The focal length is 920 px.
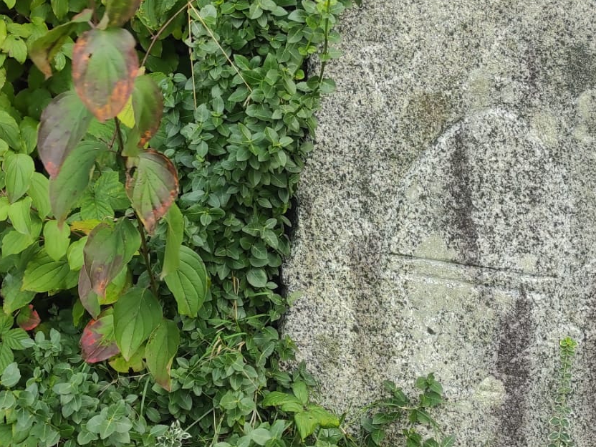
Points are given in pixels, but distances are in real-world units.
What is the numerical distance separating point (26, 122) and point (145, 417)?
3.40ft

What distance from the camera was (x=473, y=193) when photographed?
244 cm

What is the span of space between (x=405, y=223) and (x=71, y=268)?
889 mm

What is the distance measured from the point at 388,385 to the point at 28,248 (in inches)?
40.4

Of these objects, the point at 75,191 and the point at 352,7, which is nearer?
the point at 75,191

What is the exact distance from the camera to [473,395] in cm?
251

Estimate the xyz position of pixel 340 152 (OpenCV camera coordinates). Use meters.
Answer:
(0.12, -0.19, 2.51)

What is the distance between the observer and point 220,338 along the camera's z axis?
97.8 inches

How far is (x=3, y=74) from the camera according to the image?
2792mm

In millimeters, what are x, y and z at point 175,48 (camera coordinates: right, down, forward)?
(-391, -561, 2972)

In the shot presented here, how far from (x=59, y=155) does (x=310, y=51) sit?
0.91m

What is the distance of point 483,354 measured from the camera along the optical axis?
98.2 inches

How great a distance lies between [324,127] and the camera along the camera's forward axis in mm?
2513

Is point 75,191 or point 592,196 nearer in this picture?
point 75,191

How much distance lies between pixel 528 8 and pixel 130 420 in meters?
1.47

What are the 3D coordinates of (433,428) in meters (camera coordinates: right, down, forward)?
(0.38, 0.57, 2.54)

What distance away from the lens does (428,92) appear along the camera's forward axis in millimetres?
2445

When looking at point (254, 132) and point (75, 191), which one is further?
point (254, 132)

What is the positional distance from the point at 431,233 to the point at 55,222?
98cm

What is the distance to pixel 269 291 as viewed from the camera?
8.31ft

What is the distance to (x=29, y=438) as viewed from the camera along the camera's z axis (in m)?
2.34
